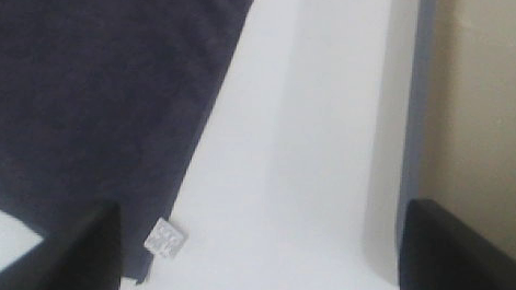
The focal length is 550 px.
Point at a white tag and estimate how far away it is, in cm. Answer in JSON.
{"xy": [164, 241], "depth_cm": 47.5}
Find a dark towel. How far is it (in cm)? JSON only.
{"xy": [77, 23], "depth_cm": 53.3}
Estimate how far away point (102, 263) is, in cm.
10.6
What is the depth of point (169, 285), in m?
0.467
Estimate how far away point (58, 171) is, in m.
0.493
